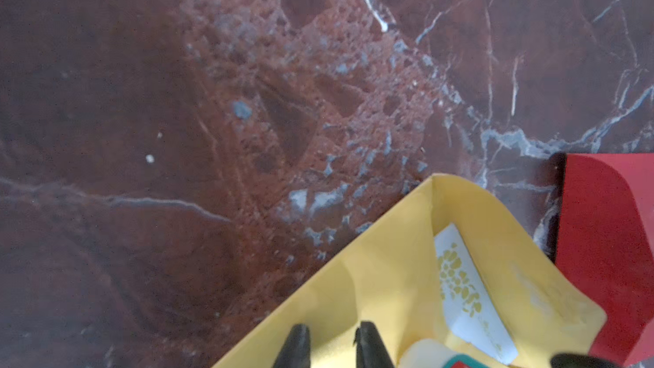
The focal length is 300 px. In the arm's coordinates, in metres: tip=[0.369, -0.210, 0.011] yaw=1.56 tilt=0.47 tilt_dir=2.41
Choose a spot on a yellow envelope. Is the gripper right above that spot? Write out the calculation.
Yellow envelope: at (391, 287)
Going straight down, the gripper lands at: (328, 330)
Gap right in the picture ≈ 0.023 m
Gap up in the picture ≈ 0.011 m
Picture right, in the arm's axes = (cos(yaw), sin(yaw)) = (cos(1.56), sin(1.56)) = (0.011, 1.000)
Picture up, in the arm's axes = (-sin(yaw), cos(yaw)) = (-1.000, 0.011)
Move = gap right · picture right + gap up · picture up = 0.023 · (0.011, 1.000) + 0.011 · (-1.000, 0.011) = (-0.011, 0.023) m
Target = tip + move = (0.369, -0.210) + (-0.011, 0.023) = (0.358, -0.187) m
Distance to move = √((-0.011)² + 0.023²) = 0.025 m
Lined up (within 0.02 m)? 0.025 ≥ 0.02, so no
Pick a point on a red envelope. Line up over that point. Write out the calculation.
Red envelope: at (624, 245)
Going straight down, the gripper lands at: (328, 330)
Gap right in the picture ≈ 0.122 m
Gap up in the picture ≈ 0.018 m
Picture right, in the arm's axes = (cos(yaw), sin(yaw)) = (cos(1.56), sin(1.56)) = (0.011, 1.000)
Picture up, in the arm's axes = (-sin(yaw), cos(yaw)) = (-1.000, 0.011)
Move = gap right · picture right + gap up · picture up = 0.122 · (0.011, 1.000) + 0.018 · (-1.000, 0.011) = (-0.017, 0.122) m
Target = tip + move = (0.369, -0.210) + (-0.017, 0.122) = (0.352, -0.088) m
Distance to move = √((-0.017)² + 0.122²) = 0.123 m
Lined up already (within 0.02 m)? 0.123 ≥ 0.02, so no
